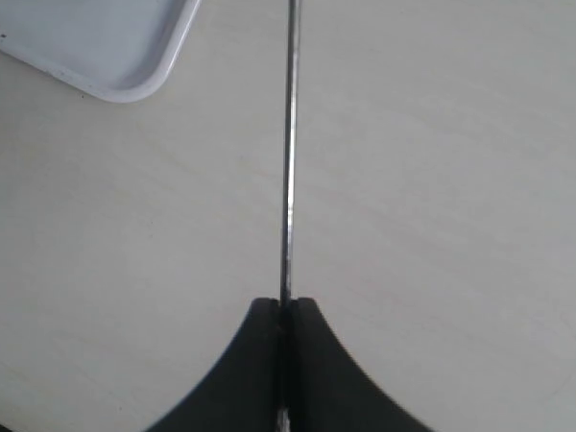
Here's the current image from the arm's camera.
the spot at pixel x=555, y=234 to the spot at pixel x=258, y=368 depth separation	15.2 centimeters
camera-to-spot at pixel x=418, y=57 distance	23.8 centimeters
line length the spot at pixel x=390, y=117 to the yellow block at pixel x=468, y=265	no yellow block in this image
